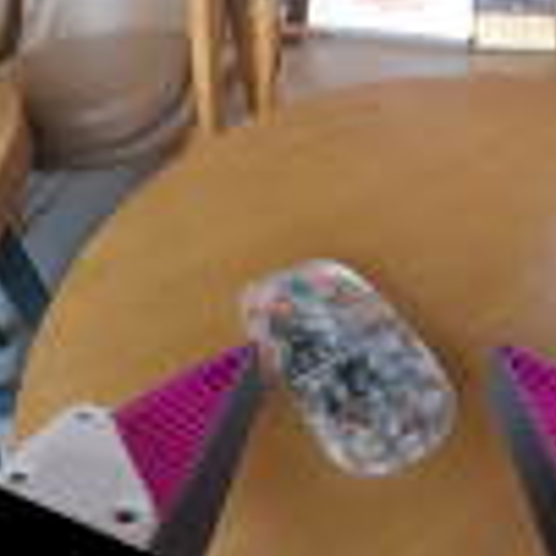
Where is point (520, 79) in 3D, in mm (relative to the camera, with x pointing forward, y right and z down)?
(414, 244, -196)

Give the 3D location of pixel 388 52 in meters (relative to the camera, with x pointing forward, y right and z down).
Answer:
(0.697, 0.170, -0.359)

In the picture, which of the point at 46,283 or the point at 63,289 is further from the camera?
the point at 46,283

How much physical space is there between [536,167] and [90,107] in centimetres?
60.6

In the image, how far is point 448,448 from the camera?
18.5 centimetres

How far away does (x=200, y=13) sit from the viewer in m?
0.668

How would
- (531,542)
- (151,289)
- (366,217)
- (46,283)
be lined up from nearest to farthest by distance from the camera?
(531,542) → (151,289) → (366,217) → (46,283)

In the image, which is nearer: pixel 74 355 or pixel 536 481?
pixel 536 481

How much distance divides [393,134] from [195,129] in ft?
1.769

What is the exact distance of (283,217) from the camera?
0.296 m

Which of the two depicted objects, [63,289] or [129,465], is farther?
[63,289]

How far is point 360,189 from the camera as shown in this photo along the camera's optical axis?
1.011 ft

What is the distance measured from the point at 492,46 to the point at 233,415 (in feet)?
2.670

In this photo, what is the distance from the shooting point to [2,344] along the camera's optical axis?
901 millimetres

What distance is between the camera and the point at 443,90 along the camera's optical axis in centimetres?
40.2

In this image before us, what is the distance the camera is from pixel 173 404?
12.7 centimetres

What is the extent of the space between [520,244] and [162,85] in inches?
24.83

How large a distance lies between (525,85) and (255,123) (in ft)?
0.893

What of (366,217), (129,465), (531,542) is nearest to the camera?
(129,465)

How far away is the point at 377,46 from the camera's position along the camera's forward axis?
71.8cm

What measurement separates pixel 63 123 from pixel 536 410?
0.701 metres

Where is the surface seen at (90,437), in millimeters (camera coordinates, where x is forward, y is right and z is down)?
(105, -46, 40)

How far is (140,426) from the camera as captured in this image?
11.5 cm
